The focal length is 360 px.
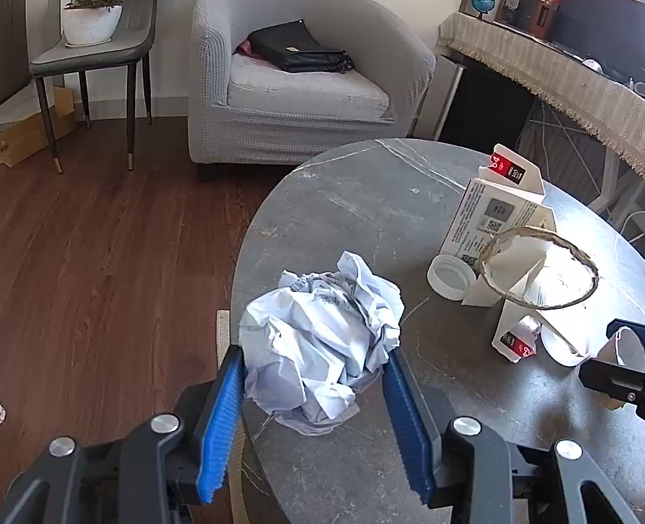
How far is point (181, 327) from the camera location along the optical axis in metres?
0.740

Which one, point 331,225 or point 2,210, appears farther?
point 2,210

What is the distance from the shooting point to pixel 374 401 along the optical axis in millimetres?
154

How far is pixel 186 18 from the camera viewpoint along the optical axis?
113.7cm

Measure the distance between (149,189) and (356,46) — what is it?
0.852 metres

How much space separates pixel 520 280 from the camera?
168 millimetres

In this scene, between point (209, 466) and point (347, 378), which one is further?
point (347, 378)

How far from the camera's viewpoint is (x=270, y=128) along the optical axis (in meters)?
0.970

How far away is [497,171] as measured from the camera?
0.205 m

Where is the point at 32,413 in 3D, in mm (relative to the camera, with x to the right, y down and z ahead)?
(-574, 303, 502)

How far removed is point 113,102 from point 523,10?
76.72 inches

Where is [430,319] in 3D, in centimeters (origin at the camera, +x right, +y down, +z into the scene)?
(6.1, 3.2, 19.6)

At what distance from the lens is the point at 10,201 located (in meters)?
0.890

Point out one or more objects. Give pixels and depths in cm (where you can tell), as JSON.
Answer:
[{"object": "grey armchair", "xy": [299, 67], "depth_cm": 101.6}, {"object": "cloth-covered desk", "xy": [612, 108]}, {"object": "crumpled white paper ball", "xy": [322, 338], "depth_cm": 10.8}, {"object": "round grey table", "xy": [375, 203], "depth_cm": 26.7}, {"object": "potted plant", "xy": [98, 15], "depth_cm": 79.0}]

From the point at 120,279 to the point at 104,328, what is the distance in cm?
14.8

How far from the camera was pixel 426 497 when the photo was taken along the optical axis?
65 millimetres

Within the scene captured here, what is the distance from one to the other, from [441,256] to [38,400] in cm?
76.9

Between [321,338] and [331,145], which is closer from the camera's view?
[321,338]
